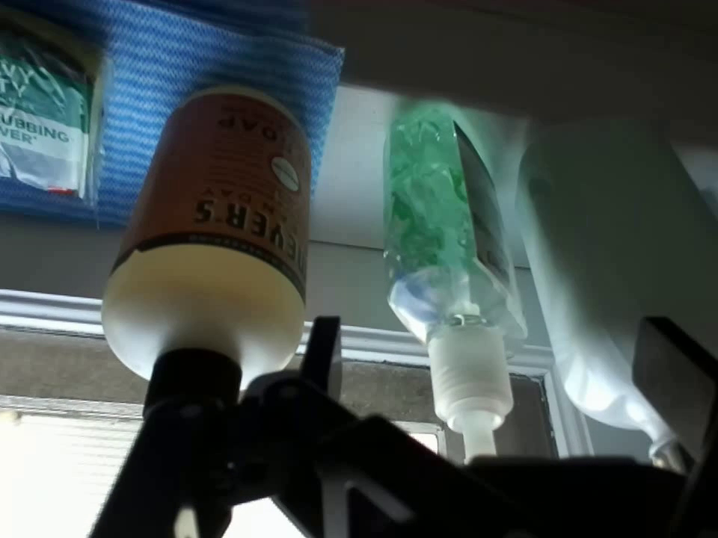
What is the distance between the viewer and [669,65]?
0.309 metres

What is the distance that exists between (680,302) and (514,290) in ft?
0.190

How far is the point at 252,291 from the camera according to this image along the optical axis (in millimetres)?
180

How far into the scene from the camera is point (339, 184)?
0.970 feet

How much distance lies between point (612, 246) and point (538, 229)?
41mm

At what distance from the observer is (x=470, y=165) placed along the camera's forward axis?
9.50 inches

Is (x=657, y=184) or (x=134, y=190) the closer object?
(x=657, y=184)

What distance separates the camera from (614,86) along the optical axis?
0.287 meters

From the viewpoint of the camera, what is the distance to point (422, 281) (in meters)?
0.201

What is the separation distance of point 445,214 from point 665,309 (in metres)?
0.086

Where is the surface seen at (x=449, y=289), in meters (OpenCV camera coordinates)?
(0.033, 0.008, 0.199)

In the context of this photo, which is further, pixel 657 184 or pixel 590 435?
pixel 590 435

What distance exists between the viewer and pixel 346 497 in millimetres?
95

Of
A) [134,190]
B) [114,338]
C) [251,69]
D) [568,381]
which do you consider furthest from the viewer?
[134,190]

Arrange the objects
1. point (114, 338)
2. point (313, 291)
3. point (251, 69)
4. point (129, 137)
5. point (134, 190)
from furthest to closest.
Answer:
point (313, 291) → point (134, 190) → point (129, 137) → point (251, 69) → point (114, 338)

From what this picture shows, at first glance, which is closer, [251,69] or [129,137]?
[251,69]

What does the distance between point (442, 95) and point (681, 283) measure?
13.3cm

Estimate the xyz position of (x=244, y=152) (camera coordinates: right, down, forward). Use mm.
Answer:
(-43, -44, 212)

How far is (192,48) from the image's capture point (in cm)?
23.1

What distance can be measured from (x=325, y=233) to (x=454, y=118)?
0.341 feet

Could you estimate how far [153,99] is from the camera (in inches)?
9.85

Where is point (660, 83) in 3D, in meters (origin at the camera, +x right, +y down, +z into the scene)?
(0.167, -0.103, 0.296)

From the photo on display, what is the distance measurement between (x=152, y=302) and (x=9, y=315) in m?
0.149
